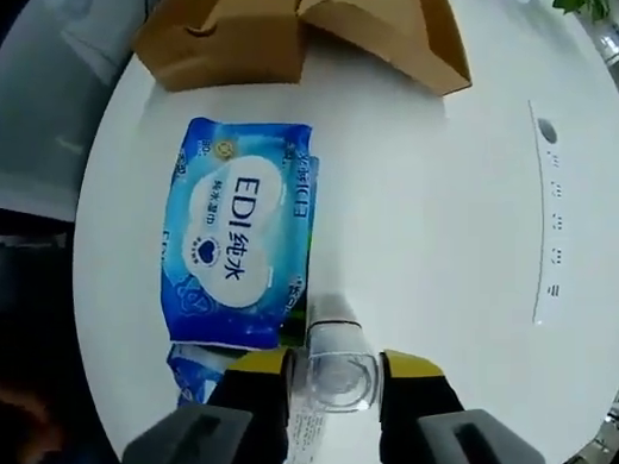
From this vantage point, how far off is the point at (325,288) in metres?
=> 0.20 m.
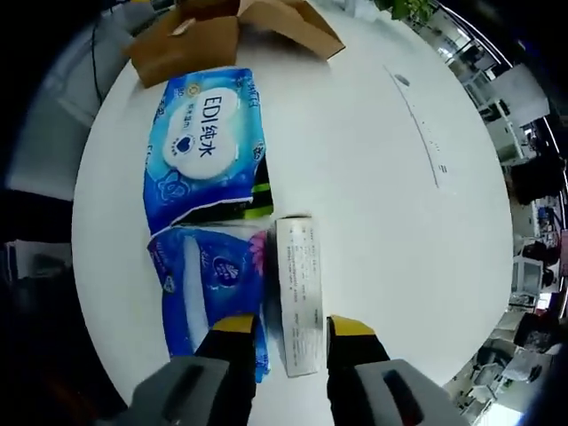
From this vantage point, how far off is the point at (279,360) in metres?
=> 0.16 m.
